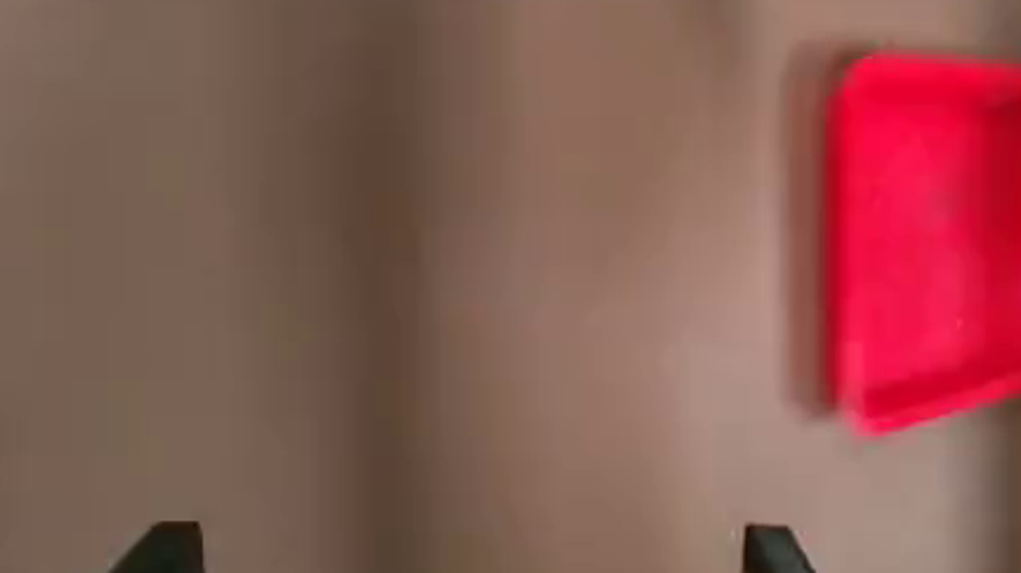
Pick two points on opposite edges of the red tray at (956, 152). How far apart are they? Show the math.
True size ≈ 26.1 cm
Edge pixels: (952, 412), (956, 61)
Apparent size = √((956 − 952)² + (412 − 61)²) = 351 px
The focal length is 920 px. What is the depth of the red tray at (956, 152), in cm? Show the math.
Depth = focal length × true size / apparent size = 920 × 26.1 / 351 = 68.4 cm
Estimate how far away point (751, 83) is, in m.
0.584
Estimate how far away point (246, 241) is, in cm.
40.2
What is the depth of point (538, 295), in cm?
49.4
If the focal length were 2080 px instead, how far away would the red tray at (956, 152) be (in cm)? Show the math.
Depth = focal length × true size / apparent size = 2080 × 26.1 / 351 = 154.7 cm
